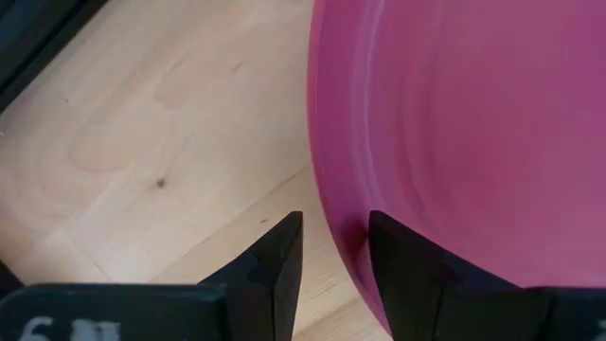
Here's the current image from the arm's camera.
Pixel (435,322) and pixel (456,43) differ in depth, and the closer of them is pixel (435,322).
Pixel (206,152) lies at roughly thirteen centimetres from the camera.
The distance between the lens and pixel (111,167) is fourteen centimetres.
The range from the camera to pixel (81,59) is thirteen centimetres.
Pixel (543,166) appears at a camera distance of twelve centimetres.
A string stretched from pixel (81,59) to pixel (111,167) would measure five centimetres.
